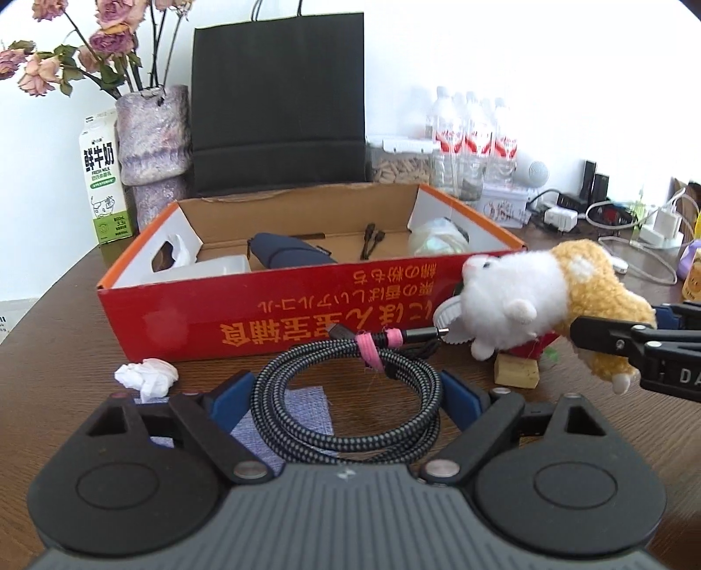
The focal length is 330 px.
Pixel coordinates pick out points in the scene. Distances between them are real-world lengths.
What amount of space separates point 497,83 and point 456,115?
0.462 ft

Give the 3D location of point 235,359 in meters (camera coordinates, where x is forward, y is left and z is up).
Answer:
(0.230, 0.083, -0.049)

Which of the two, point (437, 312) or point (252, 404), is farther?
point (437, 312)

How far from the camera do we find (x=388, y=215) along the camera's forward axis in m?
0.435

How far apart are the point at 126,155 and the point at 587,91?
94.1cm

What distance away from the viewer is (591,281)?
0.155 metres

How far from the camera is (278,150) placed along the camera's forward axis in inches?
16.96

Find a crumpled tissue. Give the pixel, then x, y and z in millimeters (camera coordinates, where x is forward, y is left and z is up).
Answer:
(147,377), at (178, 129, -54)

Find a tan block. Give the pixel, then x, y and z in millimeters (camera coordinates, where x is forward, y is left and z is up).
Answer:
[517, 373], at (197, -116, -54)

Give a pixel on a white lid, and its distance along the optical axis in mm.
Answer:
(445, 314), 230 mm

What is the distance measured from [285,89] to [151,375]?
0.399 m

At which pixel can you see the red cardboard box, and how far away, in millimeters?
[263, 316], 213 millimeters

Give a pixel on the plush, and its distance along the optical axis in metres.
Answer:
(548, 298), 0.161 metres

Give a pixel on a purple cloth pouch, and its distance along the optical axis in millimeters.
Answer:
[302,412], 182 millimeters

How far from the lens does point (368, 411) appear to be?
0.631ft

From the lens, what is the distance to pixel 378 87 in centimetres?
49.0

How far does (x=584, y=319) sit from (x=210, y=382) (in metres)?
0.239

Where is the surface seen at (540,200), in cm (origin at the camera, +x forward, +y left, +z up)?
(57.8, -40.4, 19.6)

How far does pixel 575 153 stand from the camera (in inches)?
22.64

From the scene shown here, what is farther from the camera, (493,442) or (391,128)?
(391,128)

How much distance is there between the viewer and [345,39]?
351 millimetres

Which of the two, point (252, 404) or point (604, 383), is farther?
point (604, 383)

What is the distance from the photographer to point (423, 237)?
0.296 m
